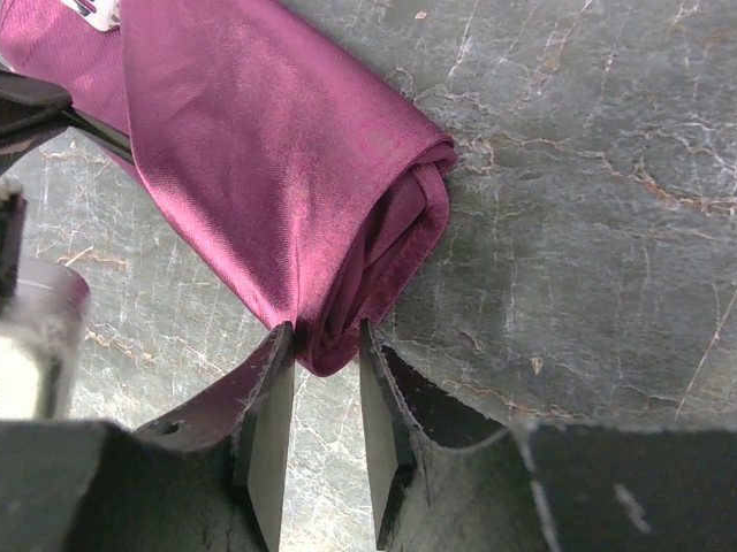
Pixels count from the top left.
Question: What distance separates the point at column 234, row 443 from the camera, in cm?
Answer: 6.4 cm

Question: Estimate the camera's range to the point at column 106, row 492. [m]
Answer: 0.033 m

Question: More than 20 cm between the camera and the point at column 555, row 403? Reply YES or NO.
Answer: NO

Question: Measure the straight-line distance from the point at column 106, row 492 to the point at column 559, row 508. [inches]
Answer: 1.2 in

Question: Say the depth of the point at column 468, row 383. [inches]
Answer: 5.7 in

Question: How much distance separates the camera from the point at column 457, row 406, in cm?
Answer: 8.7 cm

